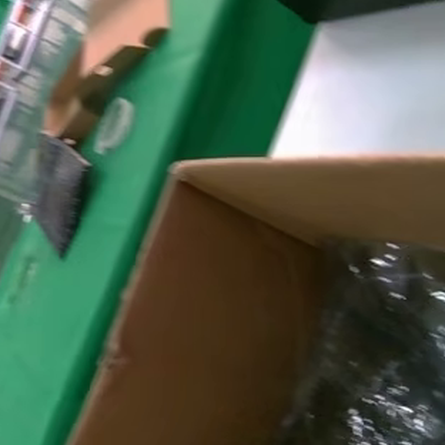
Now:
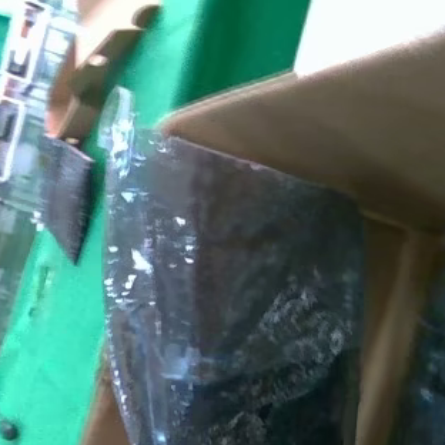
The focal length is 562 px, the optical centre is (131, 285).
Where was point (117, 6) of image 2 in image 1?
[127, 22]
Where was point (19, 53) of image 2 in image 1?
[15, 38]
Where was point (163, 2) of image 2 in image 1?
[171, 26]
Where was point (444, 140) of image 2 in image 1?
[386, 216]
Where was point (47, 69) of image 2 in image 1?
[42, 58]
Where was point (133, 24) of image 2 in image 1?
[141, 43]
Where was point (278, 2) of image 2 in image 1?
[277, 43]
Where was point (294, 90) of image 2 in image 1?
[286, 168]
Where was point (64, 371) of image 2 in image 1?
[41, 358]
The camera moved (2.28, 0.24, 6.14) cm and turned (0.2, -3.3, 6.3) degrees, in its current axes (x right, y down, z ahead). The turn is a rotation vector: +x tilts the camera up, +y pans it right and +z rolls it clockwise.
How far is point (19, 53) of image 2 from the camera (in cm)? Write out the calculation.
Match in image 1: (15, 38)
Lens distortion: small
Corrected for the turn = (15, 38) rotated by (-0.2, 3.3, -6.3) degrees = (23, 55)
Disparity in x = 23 - 19 = 4 px, too small to triangulate
Estimated depth ~ 672.5 cm
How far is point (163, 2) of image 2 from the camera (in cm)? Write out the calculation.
Match in image 1: (171, 26)
Lens distortion: small
Corrected for the turn = (171, 26) rotated by (-0.2, 3.3, -6.3) degrees = (175, 23)
Disparity in y = 23 - 2 = 21 px
Pixels from centre = 23 - 285 = -262 px
Depth = (focal length * move down - pixels from centre * move ahead) / disparity = (562 * 0.24 - (-262) * 6.14) / 21 = (134.88 - (-1608.68)) / 21 = 1743.56 / 21 = 83.0 cm
